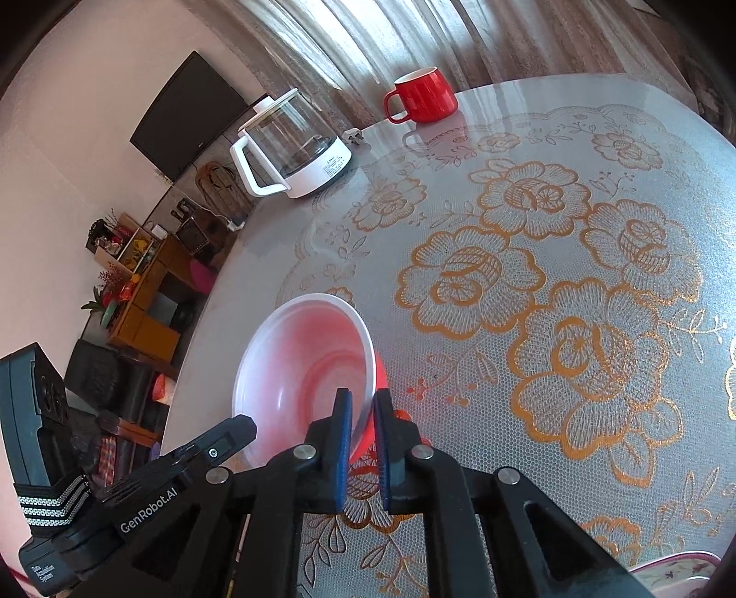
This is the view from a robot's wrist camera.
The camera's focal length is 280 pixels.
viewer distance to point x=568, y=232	16.8 cm
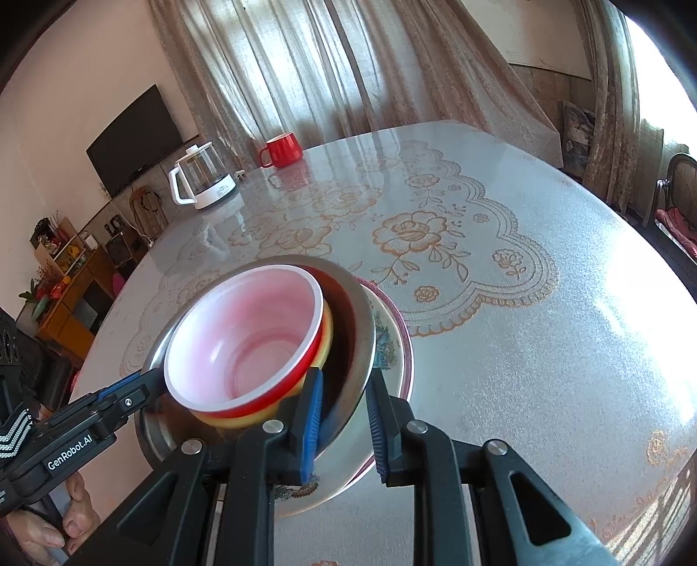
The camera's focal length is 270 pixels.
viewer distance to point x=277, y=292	18.1 cm
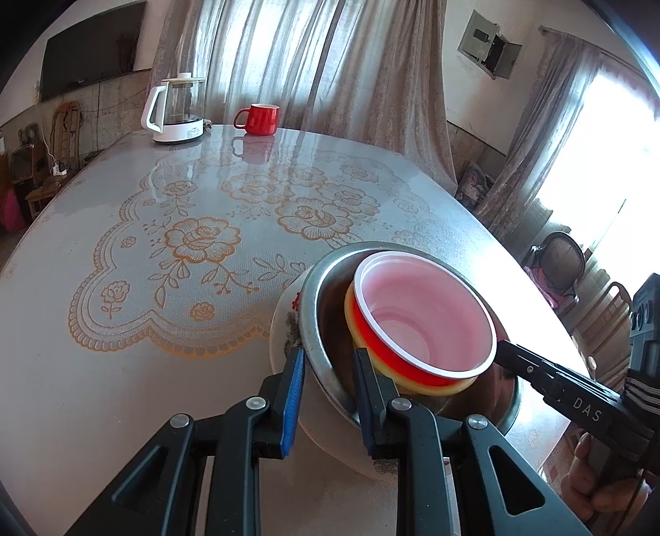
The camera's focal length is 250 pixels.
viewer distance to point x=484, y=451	4.9 cm
